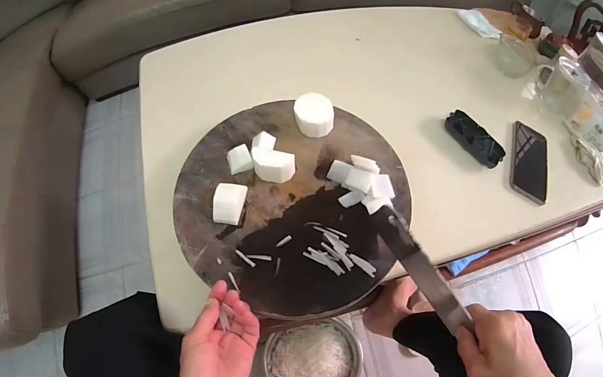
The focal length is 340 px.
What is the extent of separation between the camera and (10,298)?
1.627 feet

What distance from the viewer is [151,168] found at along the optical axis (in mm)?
502

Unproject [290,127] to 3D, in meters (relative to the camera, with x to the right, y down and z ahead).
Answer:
(-0.015, -0.089, 0.477)

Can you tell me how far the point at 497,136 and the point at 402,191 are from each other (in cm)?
27.5

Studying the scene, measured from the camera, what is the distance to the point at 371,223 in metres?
0.409

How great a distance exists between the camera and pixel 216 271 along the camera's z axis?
38.0 cm

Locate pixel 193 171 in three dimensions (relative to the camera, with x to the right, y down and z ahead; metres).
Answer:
(-0.147, -0.026, 0.444)

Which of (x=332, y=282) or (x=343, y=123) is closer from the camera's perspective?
(x=332, y=282)

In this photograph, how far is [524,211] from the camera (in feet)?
1.527

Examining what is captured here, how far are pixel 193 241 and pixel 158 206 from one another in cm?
11.5

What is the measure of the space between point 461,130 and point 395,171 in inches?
6.69

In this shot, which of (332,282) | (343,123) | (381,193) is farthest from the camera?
(343,123)

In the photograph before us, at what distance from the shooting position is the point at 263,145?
17.42 inches

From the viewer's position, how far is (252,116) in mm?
493

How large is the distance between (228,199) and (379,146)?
0.219m

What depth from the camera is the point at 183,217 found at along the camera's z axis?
16.25 inches

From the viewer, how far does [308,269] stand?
14.94 inches

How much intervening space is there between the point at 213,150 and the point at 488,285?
2.899ft

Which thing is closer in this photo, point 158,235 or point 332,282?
point 332,282

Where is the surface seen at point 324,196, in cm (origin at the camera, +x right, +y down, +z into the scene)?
(3.0, 1.0, 42.7)

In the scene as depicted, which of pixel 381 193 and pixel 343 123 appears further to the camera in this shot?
pixel 343 123

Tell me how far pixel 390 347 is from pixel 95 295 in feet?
2.868

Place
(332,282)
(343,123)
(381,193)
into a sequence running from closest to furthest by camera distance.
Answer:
(332,282) < (381,193) < (343,123)
